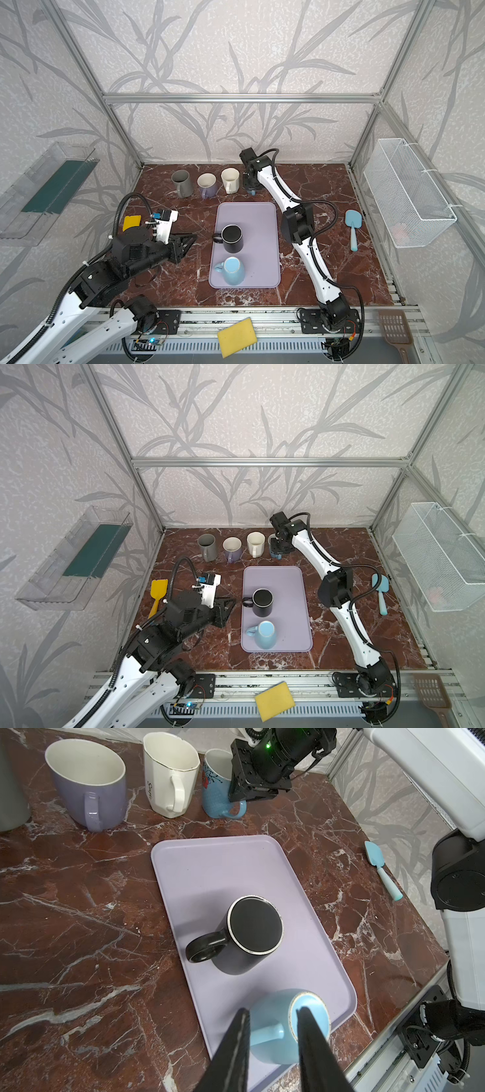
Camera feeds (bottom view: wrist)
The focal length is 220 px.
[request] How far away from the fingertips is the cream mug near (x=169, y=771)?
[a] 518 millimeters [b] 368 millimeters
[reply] b
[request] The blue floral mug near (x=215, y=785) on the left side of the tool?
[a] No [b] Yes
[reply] b
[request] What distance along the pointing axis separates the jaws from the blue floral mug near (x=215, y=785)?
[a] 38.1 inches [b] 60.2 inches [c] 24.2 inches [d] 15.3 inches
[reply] d
